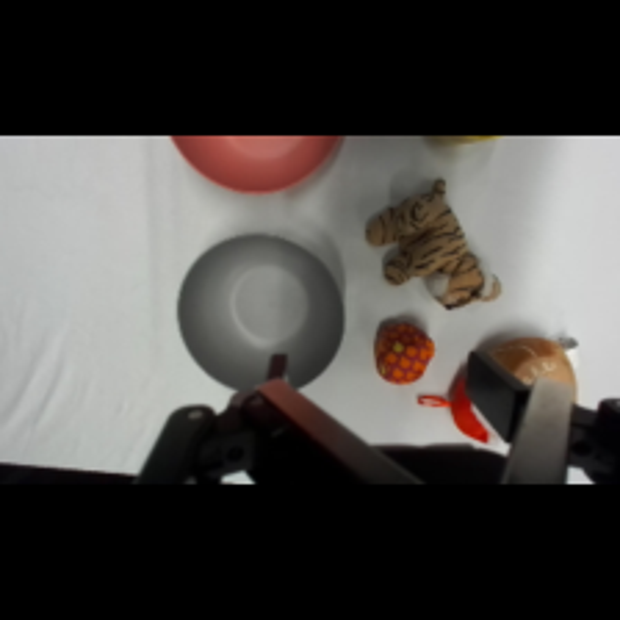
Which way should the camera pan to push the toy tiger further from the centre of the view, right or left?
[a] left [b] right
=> a
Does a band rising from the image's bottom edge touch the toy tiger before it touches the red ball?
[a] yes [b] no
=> b
